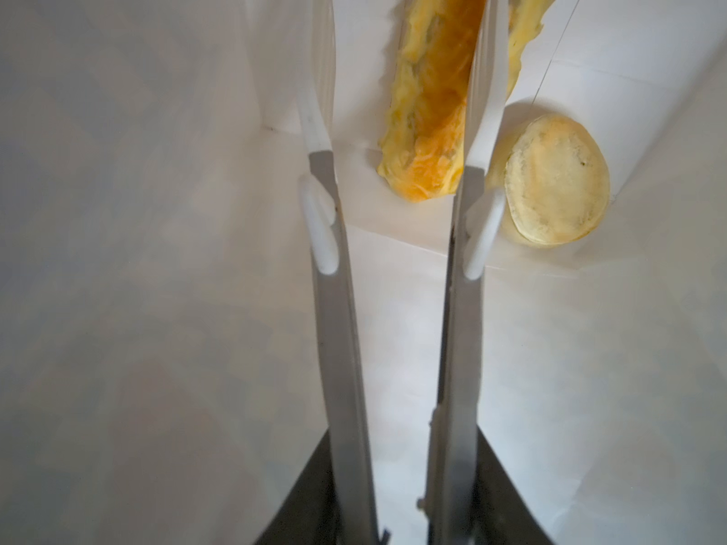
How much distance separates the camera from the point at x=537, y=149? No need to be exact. Approximately 18 cm
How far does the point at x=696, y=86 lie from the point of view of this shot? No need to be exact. Approximately 16 cm
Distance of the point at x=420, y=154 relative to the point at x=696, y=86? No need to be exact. Approximately 17 cm
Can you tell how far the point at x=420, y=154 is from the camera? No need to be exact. Approximately 17 cm
